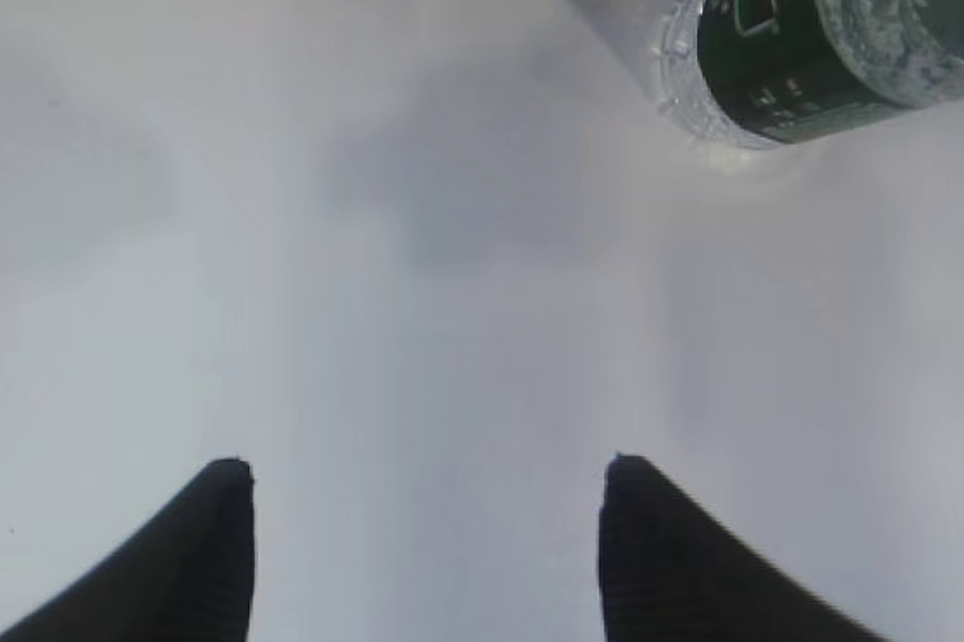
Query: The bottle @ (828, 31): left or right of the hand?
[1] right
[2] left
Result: [1]
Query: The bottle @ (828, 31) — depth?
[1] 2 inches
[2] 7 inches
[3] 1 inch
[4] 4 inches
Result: [2]
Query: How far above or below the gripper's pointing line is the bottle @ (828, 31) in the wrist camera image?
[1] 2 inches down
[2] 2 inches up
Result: [2]
